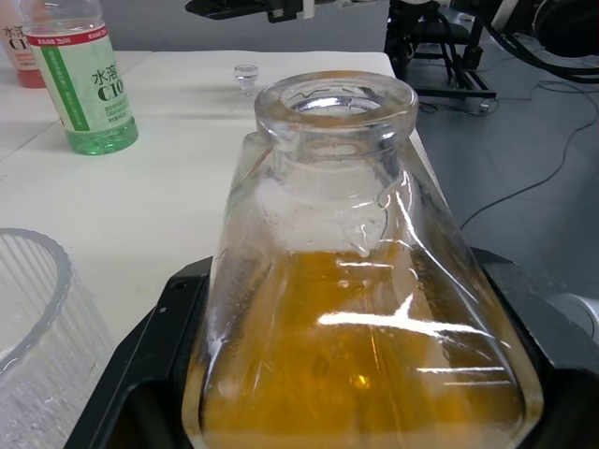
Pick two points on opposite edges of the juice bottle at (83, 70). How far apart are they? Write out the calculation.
Real span ≈ 6.1 cm
Edge pixels: (45, 83), (116, 61)
Span in the image = √((116 − 45)² + (83 − 61)²) = 74 px
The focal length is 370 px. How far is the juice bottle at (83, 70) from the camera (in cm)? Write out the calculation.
Distance from the camera = focal length × real span ÷ span in the image = 370 × 6.1 ÷ 74 = 30.5 cm
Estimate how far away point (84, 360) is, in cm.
10.4
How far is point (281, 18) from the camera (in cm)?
34.7
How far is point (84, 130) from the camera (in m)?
0.331
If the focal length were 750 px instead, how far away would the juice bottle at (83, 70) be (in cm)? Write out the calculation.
Distance from the camera = focal length × real span ÷ span in the image = 750 × 6.1 ÷ 74 = 61.8 cm
